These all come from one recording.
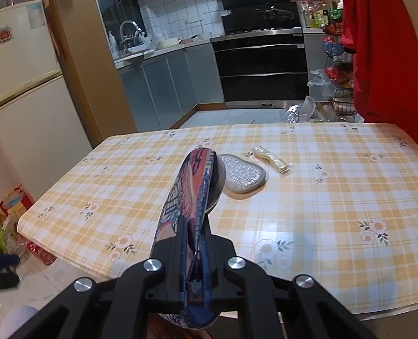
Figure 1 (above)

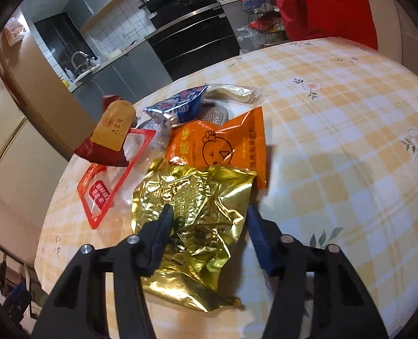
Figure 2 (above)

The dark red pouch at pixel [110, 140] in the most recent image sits 18.1 centimetres from the camera.
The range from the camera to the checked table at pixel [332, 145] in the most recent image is 12.9 centimetres.
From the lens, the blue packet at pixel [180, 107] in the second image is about 18.5 centimetres away.
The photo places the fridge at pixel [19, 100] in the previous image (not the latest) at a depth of 73.2 centimetres.
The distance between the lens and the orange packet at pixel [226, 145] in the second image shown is 15.9 centimetres.
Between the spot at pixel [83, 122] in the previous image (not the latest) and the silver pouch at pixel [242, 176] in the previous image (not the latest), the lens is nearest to the silver pouch at pixel [242, 176] in the previous image (not the latest).
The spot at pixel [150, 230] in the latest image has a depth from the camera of 8.5 centimetres.
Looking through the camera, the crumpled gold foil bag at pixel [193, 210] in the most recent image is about 11.3 centimetres away.
